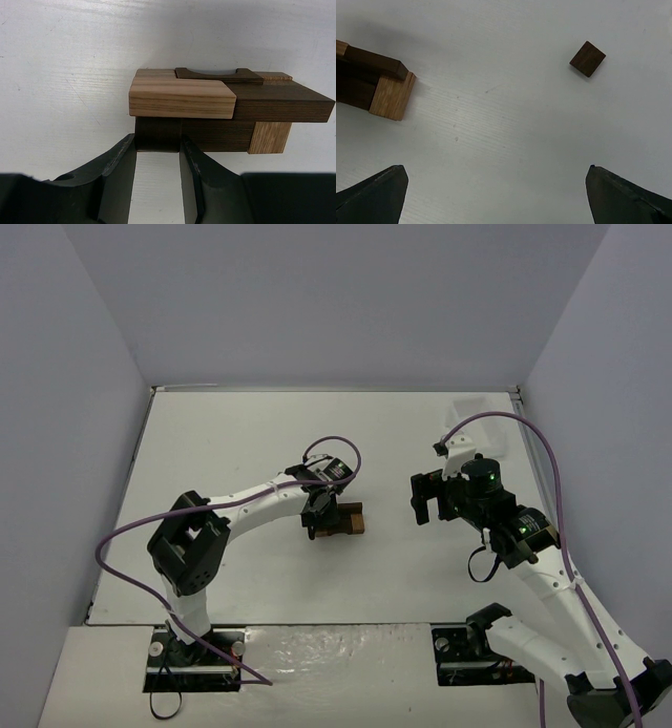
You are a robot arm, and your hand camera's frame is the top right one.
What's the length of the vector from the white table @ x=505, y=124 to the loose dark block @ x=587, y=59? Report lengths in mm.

124 mm

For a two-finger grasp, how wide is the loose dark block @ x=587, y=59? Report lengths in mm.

30 mm

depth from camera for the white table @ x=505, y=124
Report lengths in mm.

364 mm

